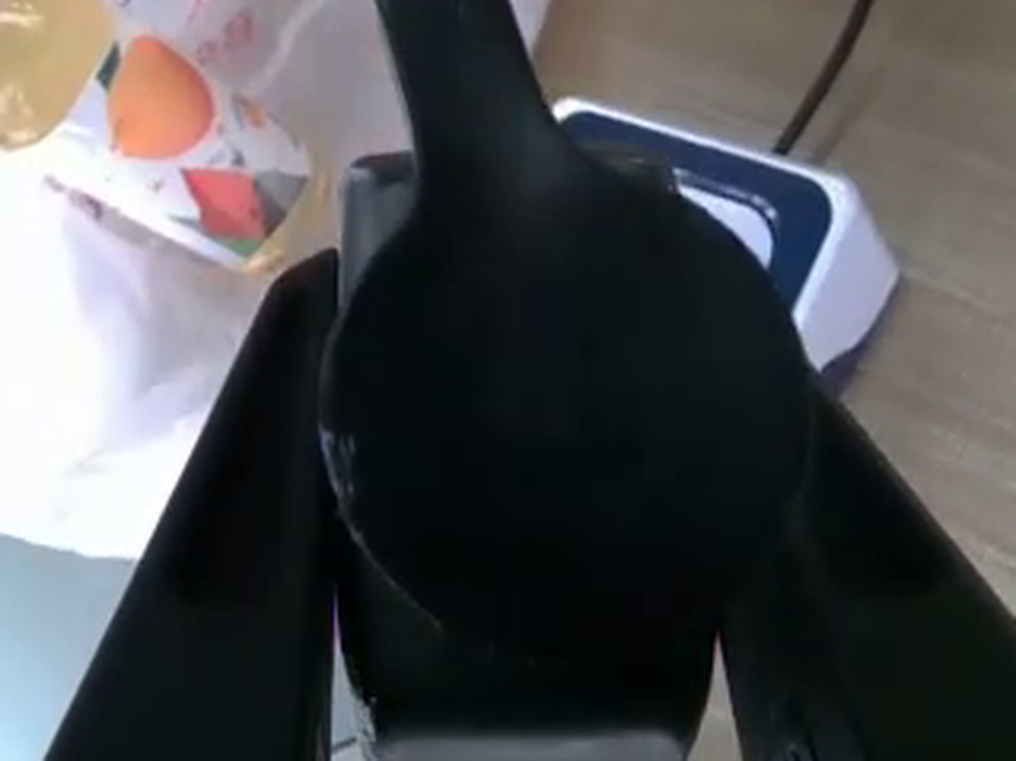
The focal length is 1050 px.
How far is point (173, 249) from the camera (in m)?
0.412
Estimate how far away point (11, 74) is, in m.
0.323
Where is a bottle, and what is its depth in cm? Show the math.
Location: (49, 74)
Edge pixels: (35, 158), (135, 22)
Apparent size = √((135 − 35)² + (158 − 22)²) = 169 px
Real size ≈ 5.5 cm
Depth = focal length × real size ÷ apparent size = 1050 × 5.5 ÷ 169 = 34.2 cm
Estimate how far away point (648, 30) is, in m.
0.354
